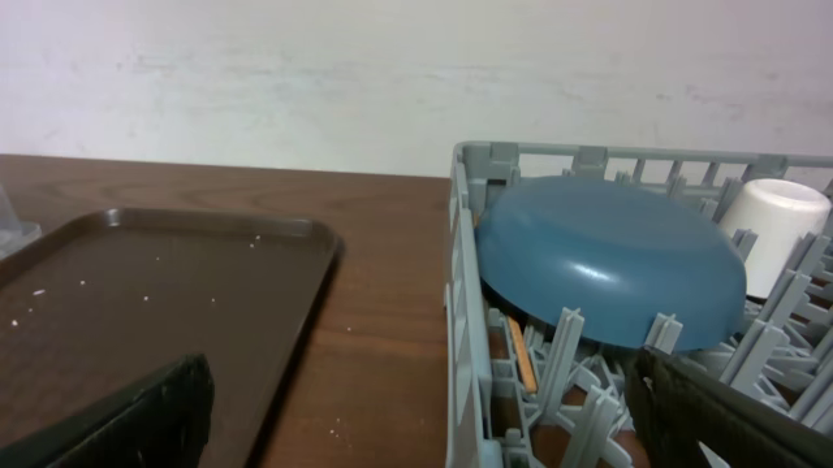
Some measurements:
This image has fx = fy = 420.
I'm aiming for the light blue bowl at (594, 246): left or right from here? Reply in plain English.
Looks like right.
How far left or right of the fingertips is the brown tray at (165, 284)? Reply in plain English.
From here, 9.0in left.
teleop check: sideways distance from claw to the white cup at (778, 208)? Reply in plain English.
It comes to 11.2in right.
Would the light blue bowl at (594, 246) remain out ahead of the end effector after it moves 3in forward? Answer yes or no.
Yes.
After going 20in forward, am I still short of the brown tray at (165, 284)? Answer yes or no.
No.
How far is the white cup at (778, 208) beyond where the jaws currently end, along the gripper axis? Reply in plain English.
Looks like 9.3in.
